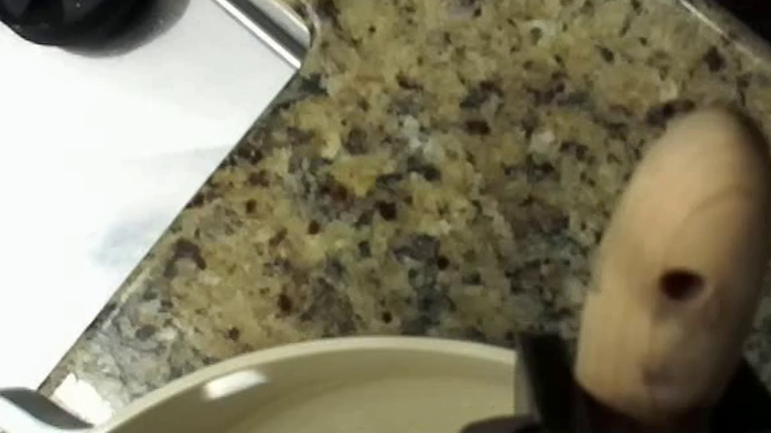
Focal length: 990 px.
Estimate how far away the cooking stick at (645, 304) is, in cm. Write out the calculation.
True span ~ 2.3 cm
Edges: (589, 286), (746, 338)
Span in pixels = sqrt((746 - 589)**2 + (338 - 286)**2) = 165 px
Distance from the camera = focal length * true span / span in pixels = 990 * 2.3 / 165 = 13.8 cm
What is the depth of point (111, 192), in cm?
51.7
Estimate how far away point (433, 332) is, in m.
0.339
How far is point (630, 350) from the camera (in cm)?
14.1
